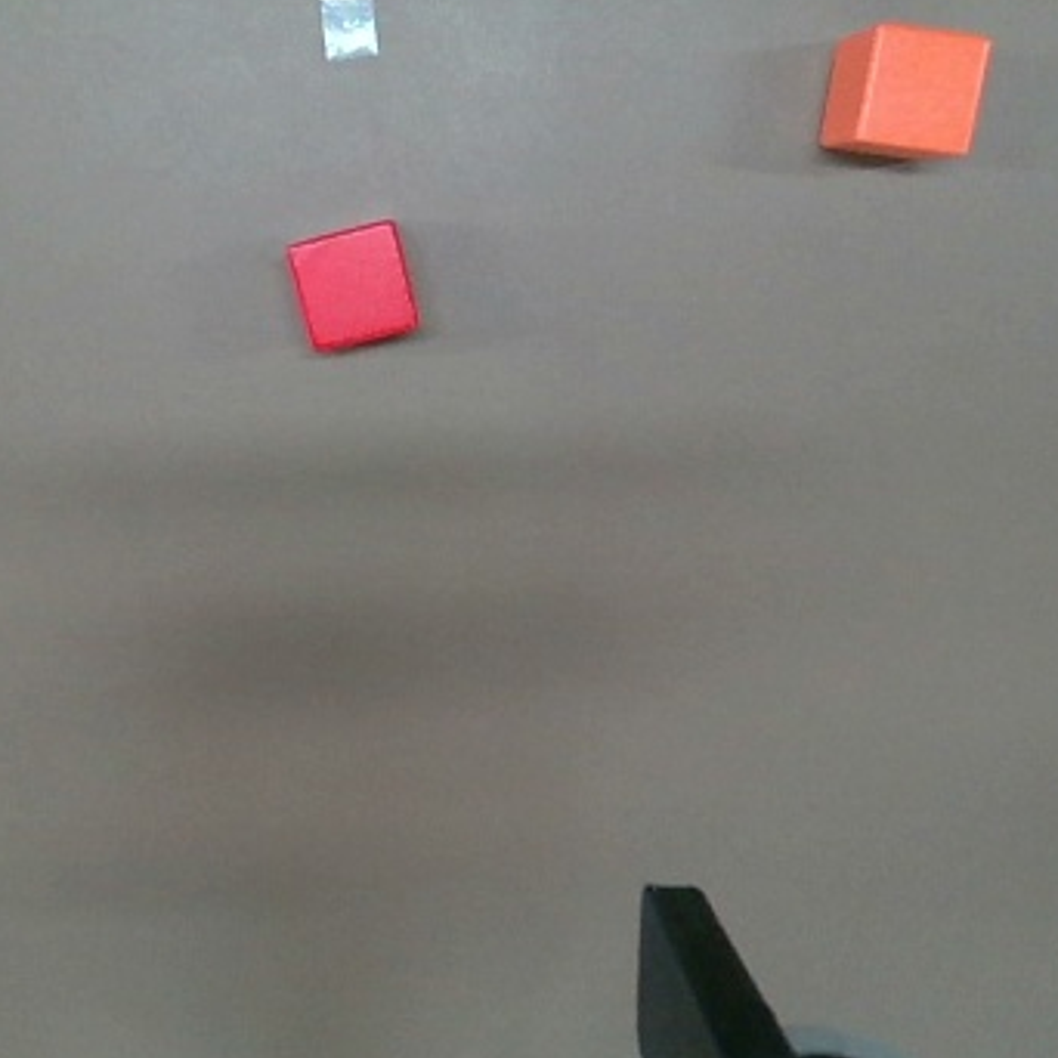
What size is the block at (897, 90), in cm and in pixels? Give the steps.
Real size ≈ 6.0 cm
Edges: (833, 80), (979, 104)
Apparent size = sqrt((979 - 833)^2 + (104 - 80)^2) = 148 px
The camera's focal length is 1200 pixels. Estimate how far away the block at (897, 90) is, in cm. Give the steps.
Distance = focal length * real size / apparent size = 1200 * 6.0 / 148 = 48.6 cm
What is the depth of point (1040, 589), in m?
0.593
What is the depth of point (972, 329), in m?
0.566
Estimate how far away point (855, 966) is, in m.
0.640
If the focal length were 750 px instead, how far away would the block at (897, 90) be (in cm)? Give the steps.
Distance = focal length * real size / apparent size = 750 * 6.0 / 148 = 30.4 cm
